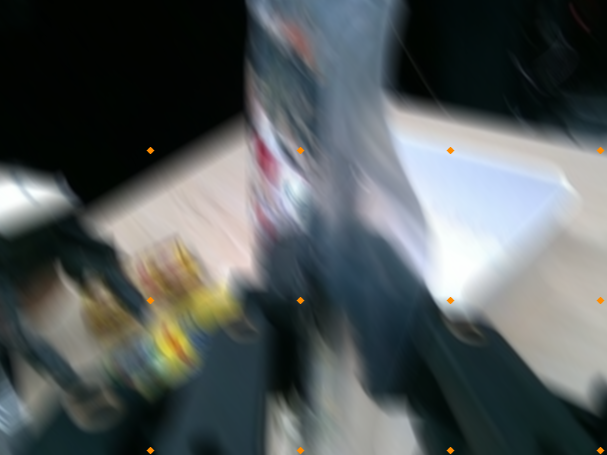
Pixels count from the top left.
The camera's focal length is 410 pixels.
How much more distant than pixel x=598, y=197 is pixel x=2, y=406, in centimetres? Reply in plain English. By about 80.2 centimetres.
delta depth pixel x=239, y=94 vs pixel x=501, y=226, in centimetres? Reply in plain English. 96.0 centimetres farther.
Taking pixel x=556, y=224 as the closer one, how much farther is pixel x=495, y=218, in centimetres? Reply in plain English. Estimated 7.3 centimetres.
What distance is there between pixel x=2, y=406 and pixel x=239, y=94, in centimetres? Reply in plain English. 120.7 centimetres
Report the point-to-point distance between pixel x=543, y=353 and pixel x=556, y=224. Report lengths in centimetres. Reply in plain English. It's about 9.2 centimetres.
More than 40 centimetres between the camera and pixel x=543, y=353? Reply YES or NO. NO
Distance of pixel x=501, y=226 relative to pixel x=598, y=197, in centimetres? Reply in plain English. Roughly 11.8 centimetres.
